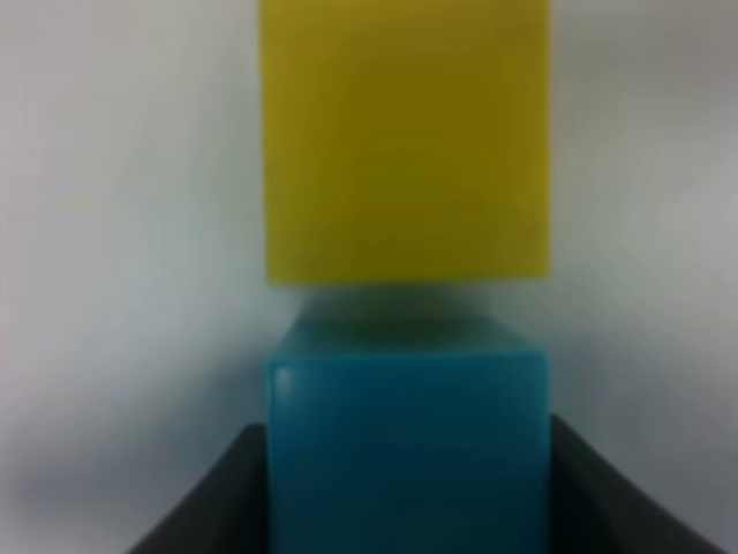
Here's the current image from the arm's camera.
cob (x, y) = no cob visible
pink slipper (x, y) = no pink slipper in this image
